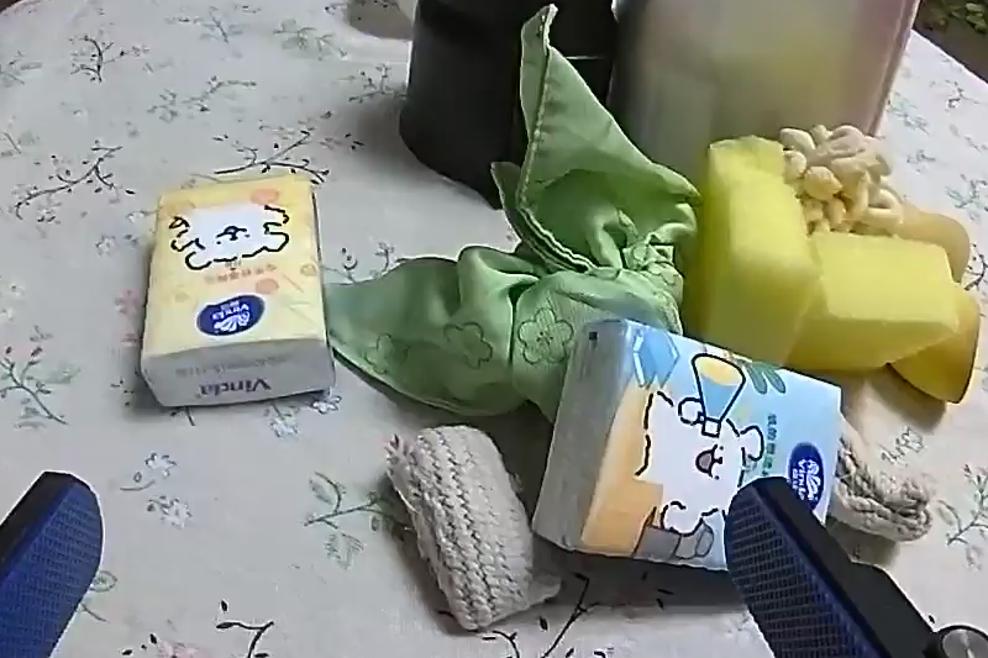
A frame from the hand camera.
> For the cloth at (x=474, y=332), the stationary target, which direction must the translucent white container at (x=762, y=4) be moved horizontally in the image?
(A) left
(B) right
(A)
> which direction does the yellow tissue pack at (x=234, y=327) need to be dragged to reach the cloth at (x=474, y=332), right or left?
(A) left
(B) right
(B)
> Is the yellow tissue pack too wide to fit between the fingers when they open to 2.1 centimeters?
(A) Yes
(B) No
(A)
> As seen in the frame, should the translucent white container at (x=762, y=4) be carried up or down to reach the cloth at (x=474, y=332)?
(A) down
(B) up
(A)
